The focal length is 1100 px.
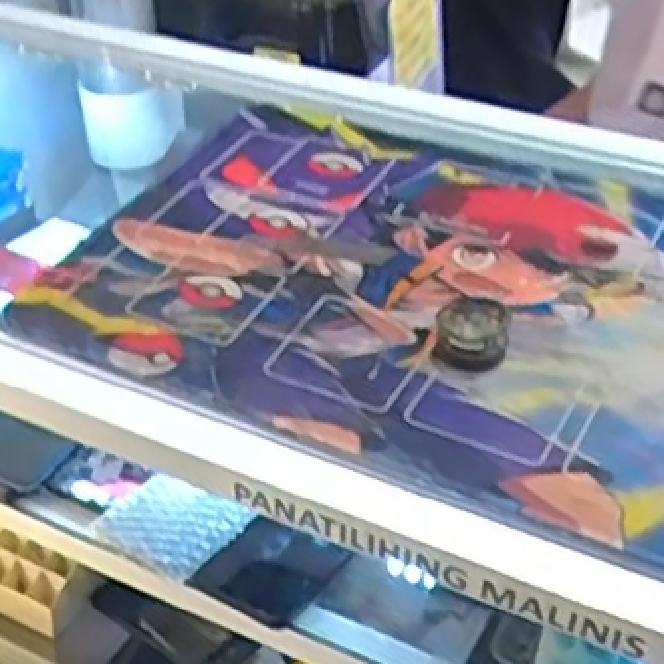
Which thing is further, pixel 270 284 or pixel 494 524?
pixel 270 284

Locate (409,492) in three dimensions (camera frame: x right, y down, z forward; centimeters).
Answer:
(3.7, 7.8, 52.9)

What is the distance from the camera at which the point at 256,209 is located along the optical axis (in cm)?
71.2

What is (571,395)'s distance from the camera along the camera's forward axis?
22.74 inches

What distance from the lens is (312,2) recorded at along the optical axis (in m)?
1.060

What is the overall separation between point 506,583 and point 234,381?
0.182m

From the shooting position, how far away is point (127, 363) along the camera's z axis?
0.596 m

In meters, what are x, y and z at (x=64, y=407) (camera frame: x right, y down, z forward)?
(-0.145, 0.041, 0.590)

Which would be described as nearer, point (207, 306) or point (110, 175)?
point (207, 306)

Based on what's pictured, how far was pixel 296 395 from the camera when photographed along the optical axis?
57.9 cm

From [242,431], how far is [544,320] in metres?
0.188

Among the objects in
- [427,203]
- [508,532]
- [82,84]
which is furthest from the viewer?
[82,84]

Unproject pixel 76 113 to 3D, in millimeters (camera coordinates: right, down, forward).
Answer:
(-248, -211, 1075)

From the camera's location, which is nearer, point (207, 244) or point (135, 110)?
point (207, 244)

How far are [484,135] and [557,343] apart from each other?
23.4 cm

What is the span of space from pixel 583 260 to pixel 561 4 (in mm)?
859

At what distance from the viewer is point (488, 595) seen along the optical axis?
0.506 meters

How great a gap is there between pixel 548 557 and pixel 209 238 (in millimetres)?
300

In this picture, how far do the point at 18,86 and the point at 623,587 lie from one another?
776mm

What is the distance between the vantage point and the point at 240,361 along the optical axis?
1.971ft

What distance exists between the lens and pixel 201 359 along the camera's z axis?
0.598m

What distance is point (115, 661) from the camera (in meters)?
1.213

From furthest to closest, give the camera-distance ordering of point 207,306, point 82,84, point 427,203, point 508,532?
point 82,84 → point 427,203 → point 207,306 → point 508,532
